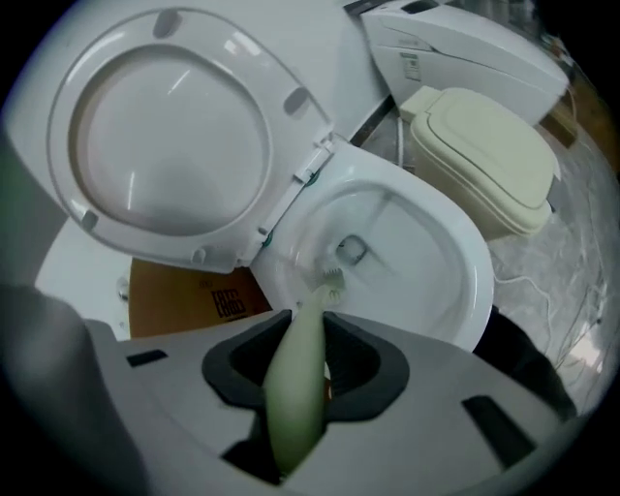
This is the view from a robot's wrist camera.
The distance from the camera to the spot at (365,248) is 41.5 centimetres.
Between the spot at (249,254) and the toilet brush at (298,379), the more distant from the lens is the spot at (249,254).
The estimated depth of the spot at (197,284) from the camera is 30.6 centimetres.
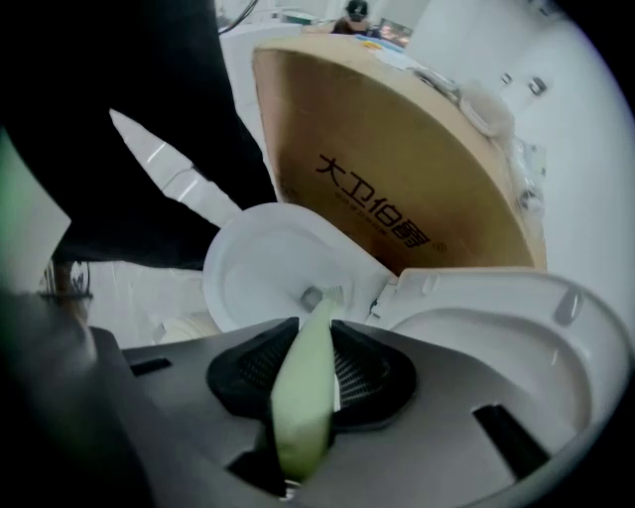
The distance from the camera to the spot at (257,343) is 6.4 centimetres.
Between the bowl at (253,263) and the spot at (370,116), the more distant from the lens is the bowl at (253,263).
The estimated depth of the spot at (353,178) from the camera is 33.1 centimetres.
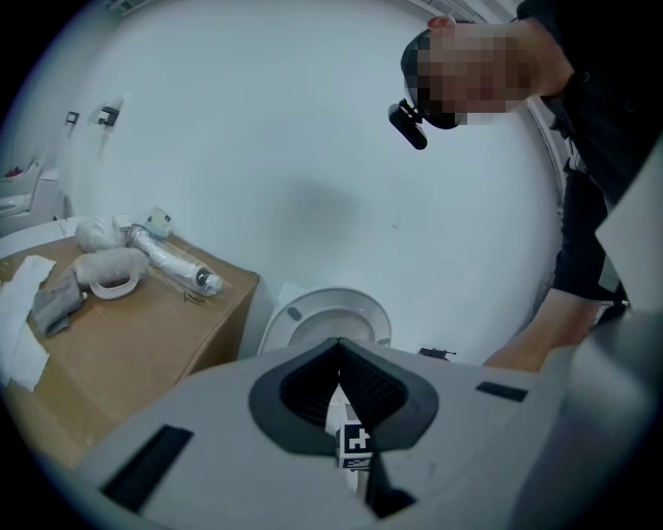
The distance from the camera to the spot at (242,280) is 47.8 centimetres.
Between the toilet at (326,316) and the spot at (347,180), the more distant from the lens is the spot at (347,180).
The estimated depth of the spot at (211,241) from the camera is 49.2 centimetres.
